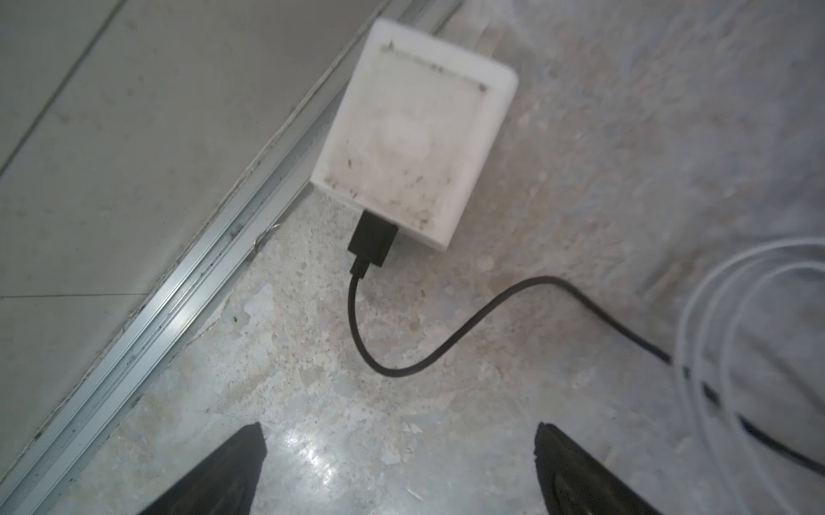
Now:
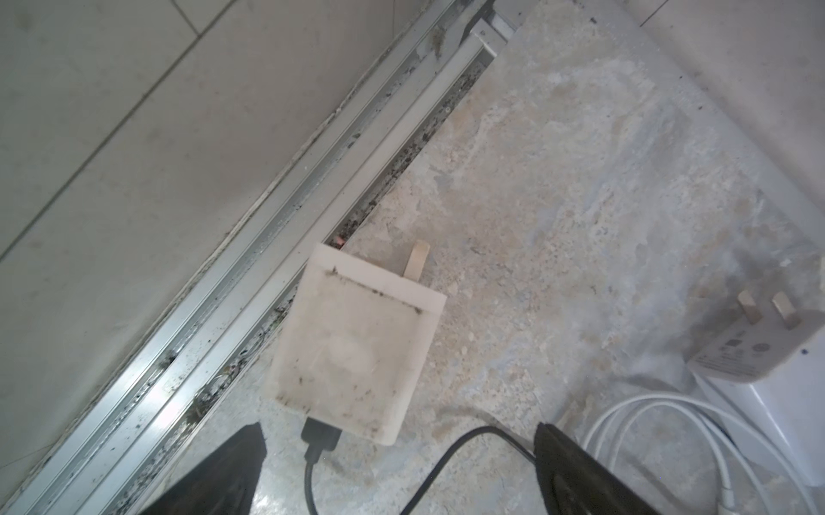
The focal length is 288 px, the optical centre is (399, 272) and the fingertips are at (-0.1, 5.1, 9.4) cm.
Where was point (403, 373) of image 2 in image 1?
[461, 160]
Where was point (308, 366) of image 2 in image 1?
[358, 148]
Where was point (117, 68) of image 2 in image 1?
out of view
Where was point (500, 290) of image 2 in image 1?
[584, 121]
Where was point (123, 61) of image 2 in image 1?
out of view
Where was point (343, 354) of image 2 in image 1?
[396, 136]
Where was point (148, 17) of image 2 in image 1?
out of view
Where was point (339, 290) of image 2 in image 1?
[395, 66]
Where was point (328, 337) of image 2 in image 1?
[381, 118]
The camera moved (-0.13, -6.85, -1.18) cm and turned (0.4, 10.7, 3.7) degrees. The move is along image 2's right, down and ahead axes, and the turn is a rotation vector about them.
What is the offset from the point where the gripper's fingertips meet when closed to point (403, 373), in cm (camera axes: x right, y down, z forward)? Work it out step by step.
In image 1: (461, 160)
Lens distortion: small
Without the rotation = (461, 160) rotated by (-0.4, -10.7, -3.7) degrees = (399, 163)
Parallax in y = 163 - 373 = -210 px
Pixels from centre = 163 - 272 = -109 px
Depth = (focal length * move down - pixels from centre * move ahead) / parallax = (288 * (-6.85) - (-109) * (-1.18)) / (-210) = (-1972.8 - 128.62) / (-210) = -2101.42 / (-210) = 10.0 cm
Right of the camera ≈ 0.2 cm
Down from the camera ≈ 3.3 cm
From the fingertips = (right, down, depth) - fingertips = (0.2, 3.3, 10.0) - (-0.1, 5.1, 9.4) = (0.3, -1.8, 0.6) cm
Would the fingertips close on that exact spot? maybe
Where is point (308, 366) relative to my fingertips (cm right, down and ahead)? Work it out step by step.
In image 1: (358, 148)
Lens distortion: small
Without the rotation = (358, 148) rotated by (-0.4, -10.7, -3.7) degrees = (293, 149)
Parallax in y = 149 - 366 = -217 px
Pixels from centre = 149 - 272 = -123 px
Depth = (focal length * move down - pixels from centre * move ahead) / parallax = (288 * (-6.85) - (-123) * (-1.18)) / (-217) = (-1972.8 - 145.14) / (-217) = -2117.94 / (-217) = 9.8 cm
Right of the camera ≈ -3.1 cm
Down from the camera ≈ 3.0 cm
From the fingertips = (right, down, depth) - fingertips = (-3.1, 3.0, 9.8) - (-0.1, 5.1, 9.4) = (-3.0, -2.1, 0.4) cm
Would the fingertips close on that exact spot? maybe
